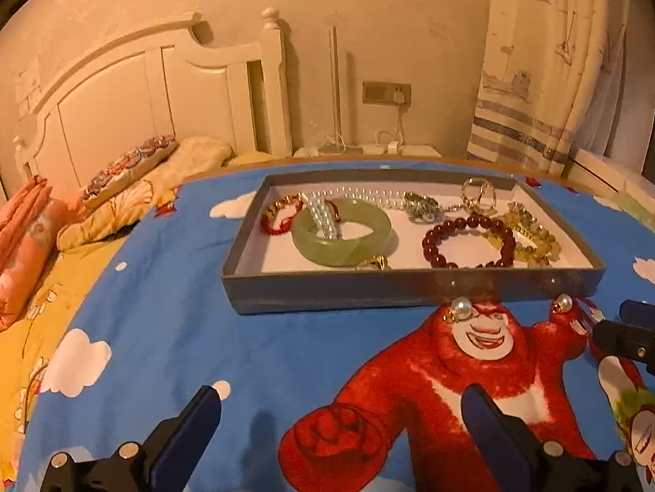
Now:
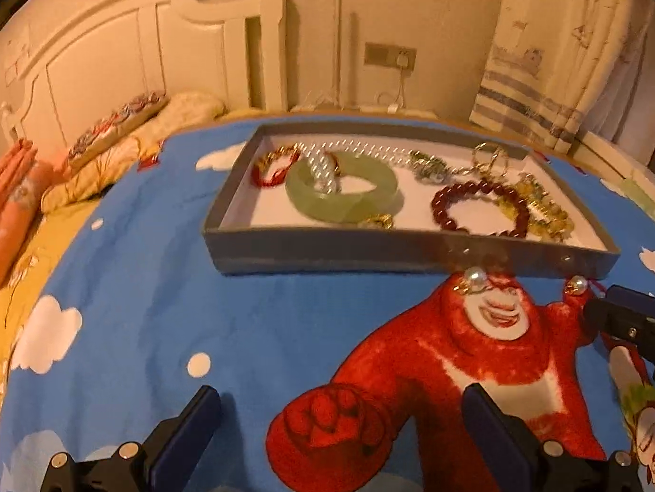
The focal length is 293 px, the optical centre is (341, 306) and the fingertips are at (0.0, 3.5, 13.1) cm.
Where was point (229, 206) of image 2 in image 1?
[242, 253]
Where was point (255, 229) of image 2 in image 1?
[266, 275]
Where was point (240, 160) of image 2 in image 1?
[250, 209]
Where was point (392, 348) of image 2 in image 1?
[387, 372]
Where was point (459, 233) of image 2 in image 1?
[448, 268]
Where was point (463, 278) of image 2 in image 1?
[450, 308]
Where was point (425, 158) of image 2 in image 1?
[418, 199]
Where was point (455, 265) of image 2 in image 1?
[443, 297]
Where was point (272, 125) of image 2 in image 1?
[278, 175]
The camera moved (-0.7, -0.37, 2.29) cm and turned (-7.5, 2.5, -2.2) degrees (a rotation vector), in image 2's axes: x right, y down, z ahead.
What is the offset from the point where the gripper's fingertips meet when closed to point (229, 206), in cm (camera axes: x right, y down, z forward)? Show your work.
Same point in image 1: (242, 253)
Lens distortion: too large to triangulate
Estimated depth ≈ 16.6 cm
Right of the camera ≈ -7.0 cm
Down from the camera ≈ -6.2 cm
From the fingertips = (right, down, depth) − fingertips = (-7.0, -6.2, 16.6) − (0.0, 3.5, 13.1) = (-7.0, -9.7, 3.5) cm
Is that point where the fingertips would close? no
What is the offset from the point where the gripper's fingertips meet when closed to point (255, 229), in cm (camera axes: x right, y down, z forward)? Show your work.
Same point in image 1: (266, 275)
Lens distortion: small
Without the rotation = (266, 275) rotated by (7.5, -2.5, 2.2) degrees = (252, 232)
Disparity in x = 252 − 255 = -3 px, too small to triangulate
Estimated depth ≈ 13.2 cm
Right of the camera ≈ -4.1 cm
Down from the camera ≈ -3.6 cm
From the fingertips = (right, down, depth) − fingertips = (-4.1, -3.6, 13.2) − (0.0, 3.5, 13.1) = (-4.1, -7.1, 0.1) cm
Is that point where the fingertips would close? no
